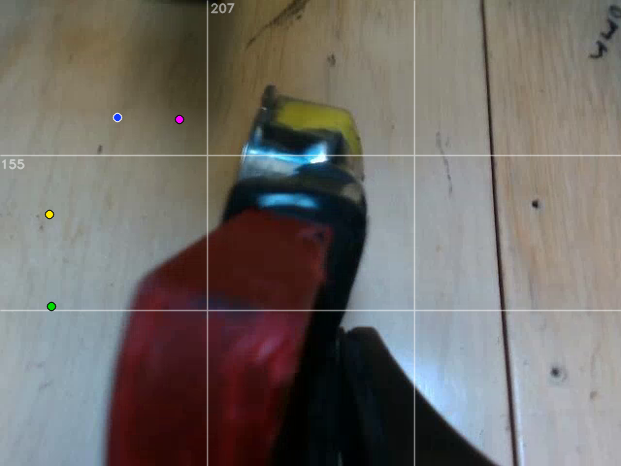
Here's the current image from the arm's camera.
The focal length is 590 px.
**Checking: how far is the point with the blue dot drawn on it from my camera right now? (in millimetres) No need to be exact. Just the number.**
275

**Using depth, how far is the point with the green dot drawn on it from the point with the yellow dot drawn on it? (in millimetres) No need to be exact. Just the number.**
43

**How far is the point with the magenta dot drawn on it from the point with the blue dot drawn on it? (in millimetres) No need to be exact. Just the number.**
29

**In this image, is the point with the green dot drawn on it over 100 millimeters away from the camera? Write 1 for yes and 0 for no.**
1

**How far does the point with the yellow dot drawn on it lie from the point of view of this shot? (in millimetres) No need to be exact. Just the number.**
256

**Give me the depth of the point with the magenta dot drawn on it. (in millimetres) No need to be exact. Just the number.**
272

